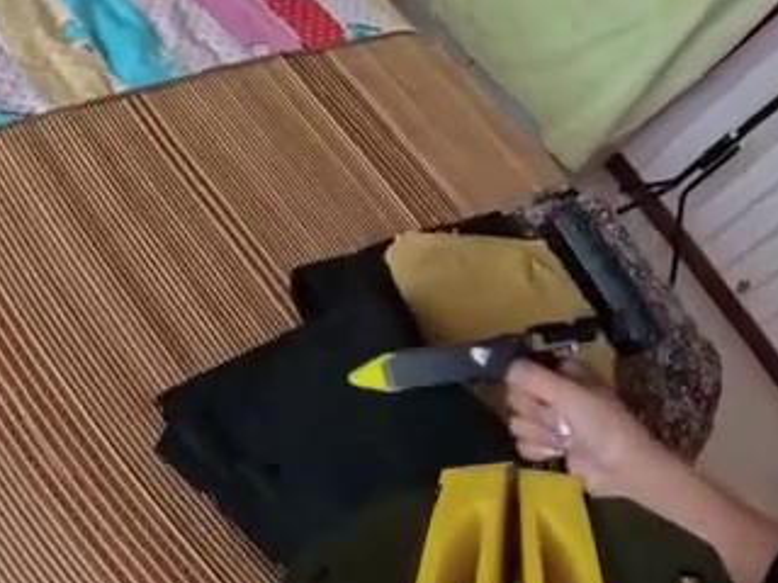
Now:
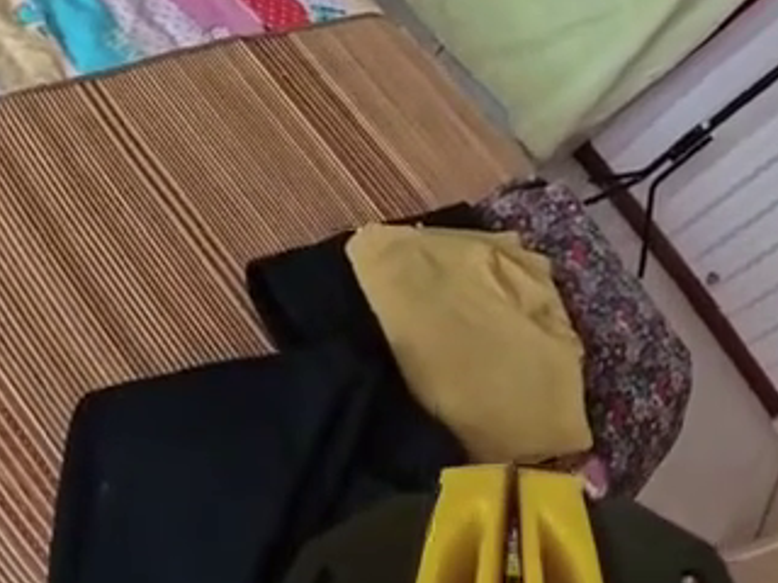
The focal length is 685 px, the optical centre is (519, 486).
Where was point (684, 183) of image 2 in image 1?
[714, 192]
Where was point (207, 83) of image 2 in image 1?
[249, 98]
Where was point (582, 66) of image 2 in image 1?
[611, 78]
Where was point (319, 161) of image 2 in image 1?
[358, 172]
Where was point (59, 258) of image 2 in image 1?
[110, 264]
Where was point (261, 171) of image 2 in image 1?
[302, 181]
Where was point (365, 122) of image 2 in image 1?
[402, 134]
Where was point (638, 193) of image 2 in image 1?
[668, 202]
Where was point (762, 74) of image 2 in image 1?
out of view
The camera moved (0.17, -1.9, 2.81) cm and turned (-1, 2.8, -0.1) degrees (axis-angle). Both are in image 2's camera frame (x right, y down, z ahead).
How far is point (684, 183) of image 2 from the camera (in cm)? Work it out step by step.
In image 1: (714, 192)
Lens distortion: too large to triangulate
Depth by eye ~ 248.1 cm
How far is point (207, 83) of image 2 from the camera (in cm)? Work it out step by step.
In image 1: (249, 98)
Lens distortion: too large to triangulate
Depth by eye ~ 84.5 cm
